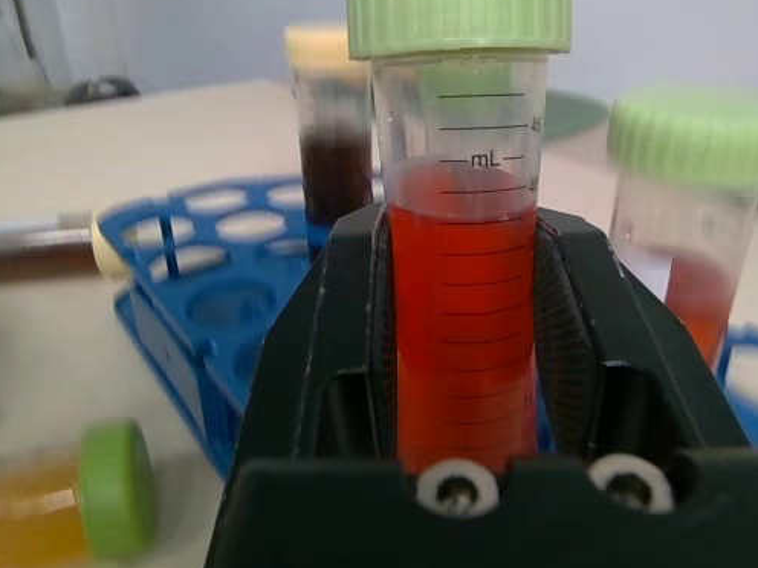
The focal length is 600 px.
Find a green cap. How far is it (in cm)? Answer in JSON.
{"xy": [436, 3], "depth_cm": 7.5}
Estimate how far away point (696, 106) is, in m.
0.110
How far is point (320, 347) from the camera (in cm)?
6.6
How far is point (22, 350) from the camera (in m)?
0.240
